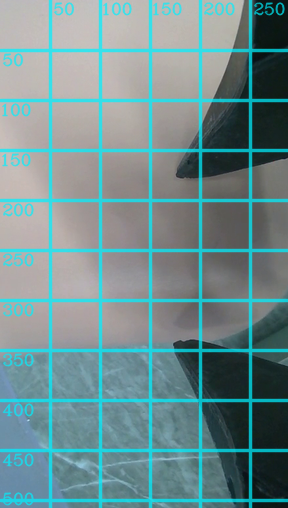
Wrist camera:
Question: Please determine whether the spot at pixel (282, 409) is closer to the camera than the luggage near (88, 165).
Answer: Yes

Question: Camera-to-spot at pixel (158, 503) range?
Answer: About 377 millimetres

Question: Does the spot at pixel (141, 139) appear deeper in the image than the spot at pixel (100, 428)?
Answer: No

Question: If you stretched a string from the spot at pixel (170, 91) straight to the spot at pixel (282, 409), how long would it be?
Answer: About 159 millimetres

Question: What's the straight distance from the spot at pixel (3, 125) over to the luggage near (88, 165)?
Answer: About 52 millimetres

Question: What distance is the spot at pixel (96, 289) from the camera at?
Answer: About 137 millimetres

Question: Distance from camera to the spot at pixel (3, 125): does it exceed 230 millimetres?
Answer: No

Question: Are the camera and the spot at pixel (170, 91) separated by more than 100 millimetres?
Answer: Yes

